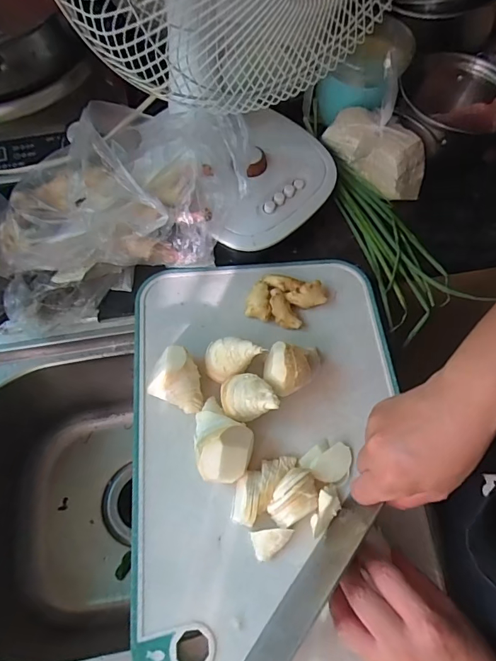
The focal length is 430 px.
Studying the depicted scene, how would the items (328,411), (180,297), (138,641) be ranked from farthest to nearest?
(180,297), (328,411), (138,641)

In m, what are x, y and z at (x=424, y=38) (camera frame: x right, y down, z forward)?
(0.242, -0.401, 0.600)

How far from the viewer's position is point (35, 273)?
1.578 ft

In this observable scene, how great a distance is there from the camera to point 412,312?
1.664 ft

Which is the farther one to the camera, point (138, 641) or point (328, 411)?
point (328, 411)

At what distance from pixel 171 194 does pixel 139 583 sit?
384 mm

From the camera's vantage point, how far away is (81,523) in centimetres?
55.8

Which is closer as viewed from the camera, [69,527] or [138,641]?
[138,641]

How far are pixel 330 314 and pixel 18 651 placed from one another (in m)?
0.45

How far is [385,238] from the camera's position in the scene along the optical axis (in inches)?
21.30

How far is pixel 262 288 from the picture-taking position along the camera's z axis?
1.593 ft

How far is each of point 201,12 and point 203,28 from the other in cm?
1.4

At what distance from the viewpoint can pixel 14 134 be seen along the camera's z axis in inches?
20.21

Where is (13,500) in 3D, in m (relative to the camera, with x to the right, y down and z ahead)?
(-0.296, 0.215, 0.541)

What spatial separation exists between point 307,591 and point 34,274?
1.396 feet

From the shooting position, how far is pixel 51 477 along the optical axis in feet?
1.89

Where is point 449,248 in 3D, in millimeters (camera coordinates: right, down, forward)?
(265, -107, 563)

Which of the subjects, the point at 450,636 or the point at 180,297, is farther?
the point at 180,297

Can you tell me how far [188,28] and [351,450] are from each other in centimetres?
39.7

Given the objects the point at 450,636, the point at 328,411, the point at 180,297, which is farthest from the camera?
the point at 180,297

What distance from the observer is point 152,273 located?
1.657 ft

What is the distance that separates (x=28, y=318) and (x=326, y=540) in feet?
1.24

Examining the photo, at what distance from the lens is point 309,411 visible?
0.44 meters
